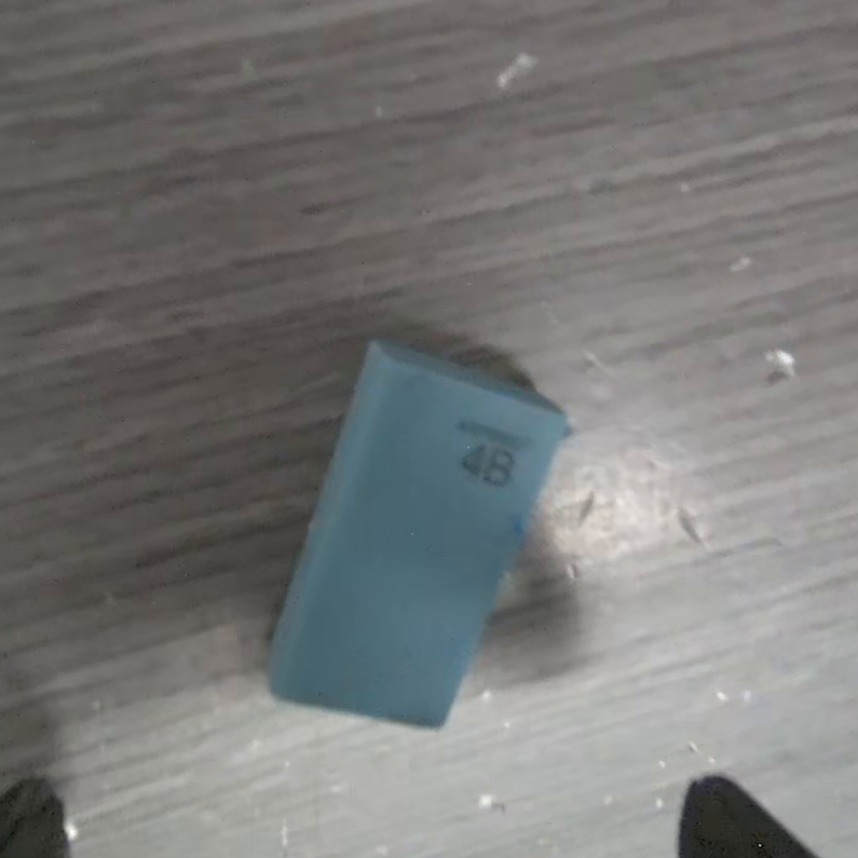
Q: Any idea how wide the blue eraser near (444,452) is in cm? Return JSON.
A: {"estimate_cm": 2.5}
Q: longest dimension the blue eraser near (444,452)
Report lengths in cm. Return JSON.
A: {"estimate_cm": 4.4}
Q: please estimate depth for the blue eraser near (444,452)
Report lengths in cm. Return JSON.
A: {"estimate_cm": 8.4}
